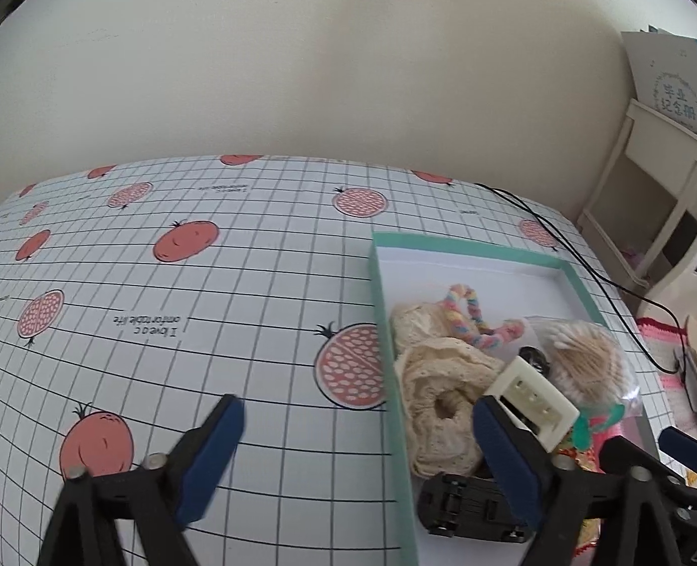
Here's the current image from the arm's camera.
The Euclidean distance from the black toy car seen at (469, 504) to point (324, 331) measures 15.0 centimetres.
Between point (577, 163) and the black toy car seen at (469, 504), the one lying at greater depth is point (577, 163).
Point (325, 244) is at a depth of 29.1 centimetres.
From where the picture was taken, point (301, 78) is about 39.9 centimetres away.
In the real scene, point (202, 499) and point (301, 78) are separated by 50.8 centimetres, point to point.
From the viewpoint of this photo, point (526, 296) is 27.1 centimetres away.
